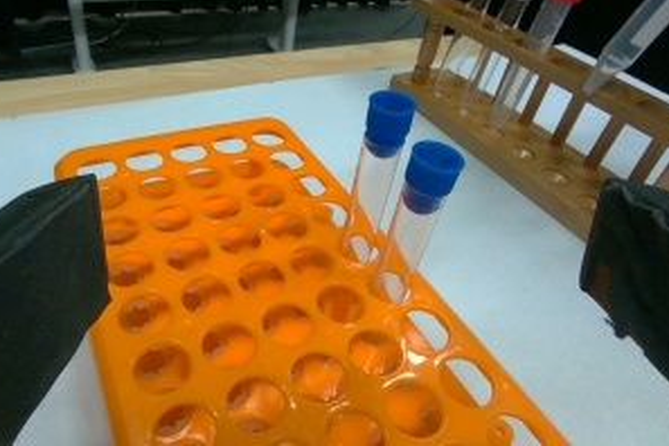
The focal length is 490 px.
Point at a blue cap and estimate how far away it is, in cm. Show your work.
Position in the image: (390, 109)
Endpoints: (383, 156), (395, 90)
Apparent span = sqrt((395 - 383)^2 + (156 - 90)^2) = 67 px
Actual span ≈ 2.4 cm
Depth = focal length * actual span / apparent span = 490 * 2.4 / 67 = 17.6 cm
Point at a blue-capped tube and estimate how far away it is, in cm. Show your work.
Position in the image: (435, 167)
Endpoints: (395, 215), (433, 228)
Apparent span = sqrt((433 - 395)^2 + (228 - 215)^2) = 40 px
Actual span ≈ 1.3 cm
Depth = focal length * actual span / apparent span = 490 * 1.3 / 40 = 15.9 cm
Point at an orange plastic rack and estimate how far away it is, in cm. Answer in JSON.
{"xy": [255, 352], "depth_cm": 16.4}
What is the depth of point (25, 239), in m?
0.066
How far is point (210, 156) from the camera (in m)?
0.250
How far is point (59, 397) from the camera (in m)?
0.192
